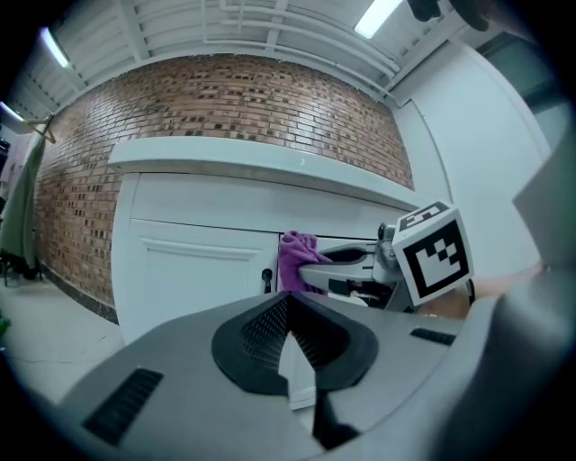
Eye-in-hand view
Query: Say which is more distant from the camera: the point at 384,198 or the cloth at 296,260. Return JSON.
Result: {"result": "point at 384,198"}
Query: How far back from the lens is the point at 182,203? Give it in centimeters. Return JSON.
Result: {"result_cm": 19.4}
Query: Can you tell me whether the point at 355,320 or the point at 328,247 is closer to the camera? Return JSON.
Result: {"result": "point at 355,320"}
